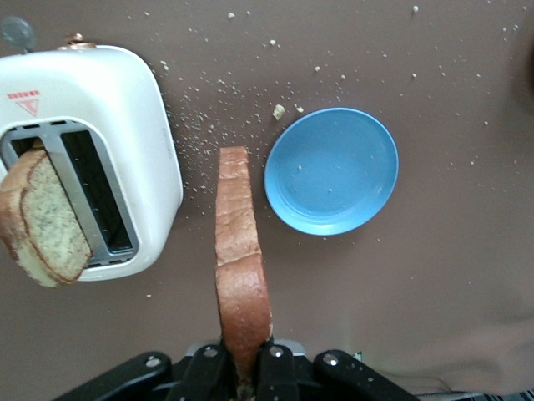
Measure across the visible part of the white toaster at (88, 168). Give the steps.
Physical size ≈ 22.1 cm
Edges: (61, 47), (113, 277)
Size in the image = √((113 - 61)² + (277 - 47)²) = 236 px
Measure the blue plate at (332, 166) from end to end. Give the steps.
Physical size ≈ 19.6 cm
Edges: (269, 202), (393, 140)
Size in the image = √((393 - 269)² + (202 - 140)²) = 139 px
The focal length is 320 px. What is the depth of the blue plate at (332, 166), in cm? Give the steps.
Distance = focal length × physical size / size in the image = 320 × 19.6 / 139 = 45.1 cm
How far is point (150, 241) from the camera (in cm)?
32.8
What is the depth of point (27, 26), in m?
0.251
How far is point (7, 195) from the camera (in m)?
0.232
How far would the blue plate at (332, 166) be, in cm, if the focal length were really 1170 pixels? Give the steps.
Distance = focal length × physical size / size in the image = 1170 × 19.6 / 139 = 165.0 cm
